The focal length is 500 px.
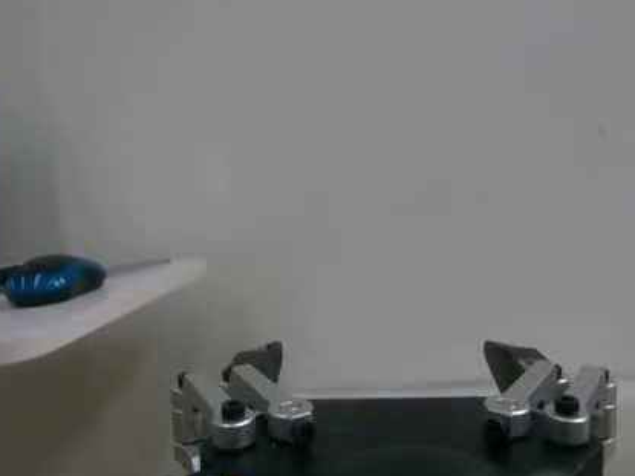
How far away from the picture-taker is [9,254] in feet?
2.549

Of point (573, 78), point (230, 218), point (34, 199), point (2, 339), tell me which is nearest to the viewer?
point (2, 339)

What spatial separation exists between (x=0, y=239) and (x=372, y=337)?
22.35 inches

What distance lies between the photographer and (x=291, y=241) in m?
0.693

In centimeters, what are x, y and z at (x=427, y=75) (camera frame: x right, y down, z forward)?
(14.1, -20.7, 63.0)

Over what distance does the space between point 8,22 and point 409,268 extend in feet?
2.165

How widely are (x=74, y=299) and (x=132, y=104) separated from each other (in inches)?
14.23

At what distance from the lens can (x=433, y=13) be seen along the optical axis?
24.39 inches

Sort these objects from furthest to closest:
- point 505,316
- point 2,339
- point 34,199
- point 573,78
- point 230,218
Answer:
point 34,199 > point 230,218 > point 505,316 > point 573,78 > point 2,339

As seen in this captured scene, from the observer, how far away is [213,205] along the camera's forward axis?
70.9cm

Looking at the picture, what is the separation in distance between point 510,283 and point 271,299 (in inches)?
12.75

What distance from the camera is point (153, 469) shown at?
2.532 ft

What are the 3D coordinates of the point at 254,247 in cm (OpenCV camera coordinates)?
(-8.5, 1.3, 70.5)

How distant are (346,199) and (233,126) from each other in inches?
7.21

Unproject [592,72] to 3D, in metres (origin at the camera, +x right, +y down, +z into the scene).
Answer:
(0.339, -0.203, 0.588)

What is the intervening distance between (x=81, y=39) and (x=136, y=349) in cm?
44.5

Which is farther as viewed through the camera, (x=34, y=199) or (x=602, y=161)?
(x=34, y=199)

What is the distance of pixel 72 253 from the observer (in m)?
0.759

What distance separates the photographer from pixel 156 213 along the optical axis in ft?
2.385

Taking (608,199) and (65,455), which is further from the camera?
(65,455)

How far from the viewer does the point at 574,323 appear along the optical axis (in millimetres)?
632

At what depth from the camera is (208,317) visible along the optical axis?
73.0cm

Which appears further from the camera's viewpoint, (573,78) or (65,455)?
(65,455)
